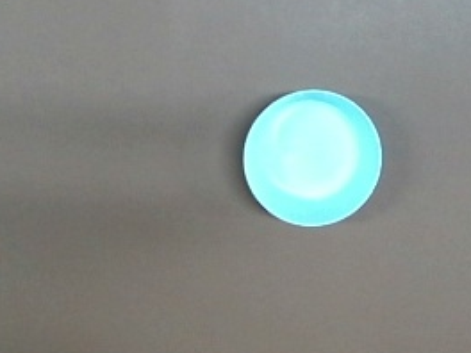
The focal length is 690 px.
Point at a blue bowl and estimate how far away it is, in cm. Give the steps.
Location: (313, 150)
Edge pixels: (245, 157), (380, 157)
Size in pixels = 380 - 245 = 135 px
True size ≈ 12.1 cm
Distance = focal length × true size / size in pixels = 690 × 12.1 / 135 = 61.8 cm
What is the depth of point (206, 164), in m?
0.643
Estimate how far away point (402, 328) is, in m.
0.666
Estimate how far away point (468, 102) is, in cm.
64.0
